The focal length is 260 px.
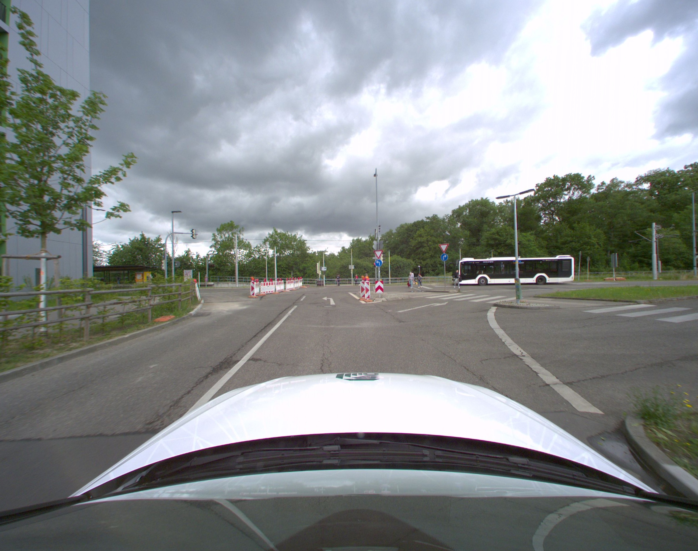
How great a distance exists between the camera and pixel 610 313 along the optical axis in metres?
10.0

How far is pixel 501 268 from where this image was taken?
3037cm

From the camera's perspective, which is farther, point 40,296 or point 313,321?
point 313,321

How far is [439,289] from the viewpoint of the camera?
2437 centimetres

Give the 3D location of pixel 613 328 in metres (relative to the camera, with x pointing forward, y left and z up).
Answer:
(7.53, -7.49, -1.54)

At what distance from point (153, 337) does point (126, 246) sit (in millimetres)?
61701

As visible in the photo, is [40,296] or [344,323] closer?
[40,296]

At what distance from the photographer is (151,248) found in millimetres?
51814

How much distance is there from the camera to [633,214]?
5590 centimetres

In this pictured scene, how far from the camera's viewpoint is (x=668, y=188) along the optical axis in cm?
6497

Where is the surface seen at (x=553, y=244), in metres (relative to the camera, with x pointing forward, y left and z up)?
(64.99, -49.76, 7.13)

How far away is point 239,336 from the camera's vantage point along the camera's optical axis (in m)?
6.59

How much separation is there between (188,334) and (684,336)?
1268cm

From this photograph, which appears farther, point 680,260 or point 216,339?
point 680,260

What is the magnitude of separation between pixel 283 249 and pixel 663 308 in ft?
175

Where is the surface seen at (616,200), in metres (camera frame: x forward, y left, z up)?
(56.84, -57.10, 15.69)

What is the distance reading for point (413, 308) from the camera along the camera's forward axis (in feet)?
39.4

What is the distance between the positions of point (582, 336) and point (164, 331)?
36.3 feet

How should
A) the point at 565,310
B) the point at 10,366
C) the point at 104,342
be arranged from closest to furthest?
the point at 10,366
the point at 104,342
the point at 565,310

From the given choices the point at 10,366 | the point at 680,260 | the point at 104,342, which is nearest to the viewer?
the point at 10,366

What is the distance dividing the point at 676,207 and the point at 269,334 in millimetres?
101290

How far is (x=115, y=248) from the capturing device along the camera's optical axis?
5207 centimetres

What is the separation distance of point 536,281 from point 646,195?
6592 centimetres
